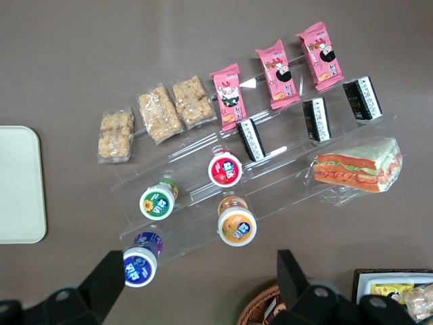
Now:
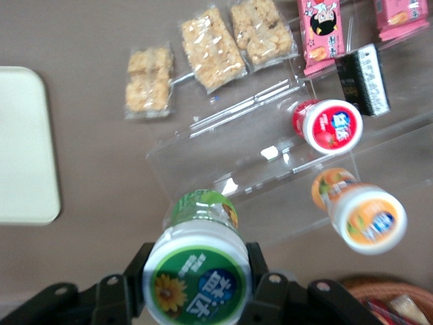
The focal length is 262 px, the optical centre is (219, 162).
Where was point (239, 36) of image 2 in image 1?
[178, 105]
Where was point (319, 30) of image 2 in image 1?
[228, 103]
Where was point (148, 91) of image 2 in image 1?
[114, 144]
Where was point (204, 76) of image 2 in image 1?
[153, 133]
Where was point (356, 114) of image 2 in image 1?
[237, 162]
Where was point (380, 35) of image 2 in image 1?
[271, 105]
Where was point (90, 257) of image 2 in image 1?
[69, 271]
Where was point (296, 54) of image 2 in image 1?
[215, 118]
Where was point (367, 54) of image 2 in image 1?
[246, 124]
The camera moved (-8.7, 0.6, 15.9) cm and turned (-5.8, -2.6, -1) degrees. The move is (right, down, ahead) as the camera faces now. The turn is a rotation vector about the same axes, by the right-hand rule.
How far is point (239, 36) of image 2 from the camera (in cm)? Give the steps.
In image 1: (178, 105)
Lens distortion: small
Corrected for the turn = (178, 105) rotated by (5.8, 2.6, 1) degrees = (190, 76)
Parallax in x = 190 - 239 = -49 px
Pixels from centre = 190 - 219 = -29 px
Depth = (focal length * move right - pixels from centre * move ahead) / parallax = (262 * (-8.7) - (-29) * 15.9) / (-49) = (-2279.4 - (-461.1)) / (-49) = -1818.3 / (-49) = 37.1 cm
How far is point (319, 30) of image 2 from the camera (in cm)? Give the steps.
In image 1: (228, 103)
Lens distortion: small
Corrected for the turn = (228, 103) rotated by (5.8, 2.6, 1) degrees = (242, 74)
Parallax in x = 242 - 319 = -77 px
Pixels from centre = 242 - 219 = 23 px
Depth = (focal length * move right - pixels from centre * move ahead) / parallax = (262 * (-8.7) - 23 * 15.9) / (-77) = (-2279.4 - 365.7) / (-77) = -2645.1 / (-77) = 34.4 cm
